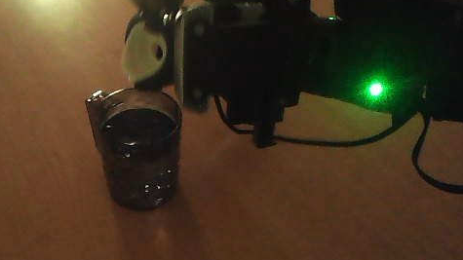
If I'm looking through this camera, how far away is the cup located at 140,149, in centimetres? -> 38.0 centimetres.
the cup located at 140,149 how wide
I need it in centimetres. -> 7.5 centimetres.
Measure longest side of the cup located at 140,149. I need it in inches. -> 4.7 inches.
